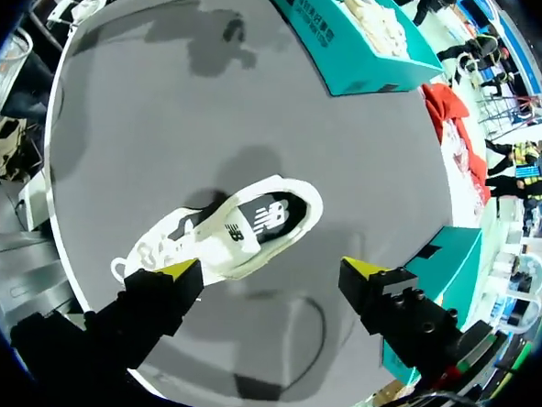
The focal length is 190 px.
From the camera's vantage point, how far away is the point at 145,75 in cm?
24.6

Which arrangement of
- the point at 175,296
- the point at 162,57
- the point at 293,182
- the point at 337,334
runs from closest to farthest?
the point at 175,296
the point at 293,182
the point at 162,57
the point at 337,334

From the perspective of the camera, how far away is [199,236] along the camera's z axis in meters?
0.198

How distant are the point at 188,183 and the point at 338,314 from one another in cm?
36.9

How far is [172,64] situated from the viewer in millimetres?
256

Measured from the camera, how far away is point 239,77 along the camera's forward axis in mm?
283

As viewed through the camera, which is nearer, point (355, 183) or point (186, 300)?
point (186, 300)

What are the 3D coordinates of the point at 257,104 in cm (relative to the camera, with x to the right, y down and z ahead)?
(-2.3, -16.2, 29.1)

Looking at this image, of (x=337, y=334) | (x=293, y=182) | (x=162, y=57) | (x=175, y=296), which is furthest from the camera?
(x=337, y=334)

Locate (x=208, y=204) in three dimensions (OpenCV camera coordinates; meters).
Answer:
(-0.093, 0.003, 0.280)

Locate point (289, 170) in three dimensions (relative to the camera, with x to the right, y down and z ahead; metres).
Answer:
(0.029, -0.051, 0.304)

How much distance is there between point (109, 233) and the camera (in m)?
0.243

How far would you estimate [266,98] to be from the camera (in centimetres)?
29.4

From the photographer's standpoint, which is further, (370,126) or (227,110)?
(370,126)

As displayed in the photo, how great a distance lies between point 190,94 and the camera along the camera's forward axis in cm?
26.8

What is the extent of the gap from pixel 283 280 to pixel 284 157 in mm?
202

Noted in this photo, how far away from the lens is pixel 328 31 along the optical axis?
0.739 feet

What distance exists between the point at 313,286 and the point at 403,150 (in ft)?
1.160

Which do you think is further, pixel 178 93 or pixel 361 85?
pixel 361 85

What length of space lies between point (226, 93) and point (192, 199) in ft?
0.593

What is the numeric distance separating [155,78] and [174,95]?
6.5 cm

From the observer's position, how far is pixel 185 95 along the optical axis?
266mm

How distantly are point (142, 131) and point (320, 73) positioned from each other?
13.62 inches
